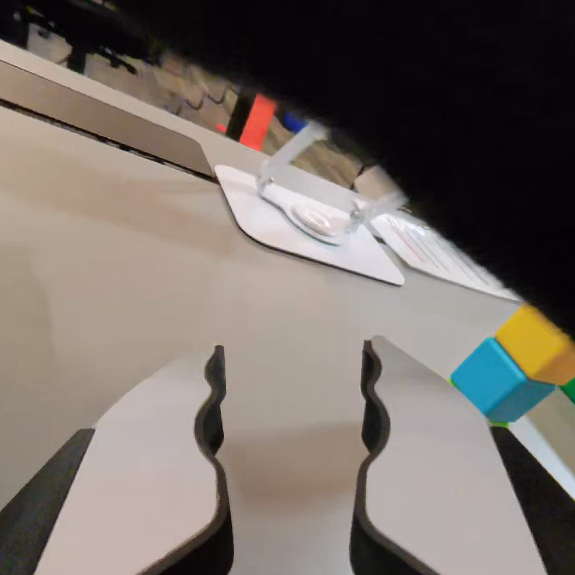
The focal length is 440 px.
Straight-line distance, the black sleeve at pixel (512, 53) to the dark flat panel at pixel (57, 104): 0.506 meters.
The z-distance from the camera to the black sleeve at pixel (512, 53) is 0.062 meters.
Along the optical axis, the dark flat panel at pixel (57, 104) is offset behind the yellow cube at pixel (532, 342) by 0.212 meters.
In the real scene, the blue cube at pixel (492, 377) and the yellow cube at pixel (532, 342) are separated by 0.032 meters, point to point.
Relative to the camera, the blue cube at pixel (492, 377) sits at a depth of 0.279 meters.
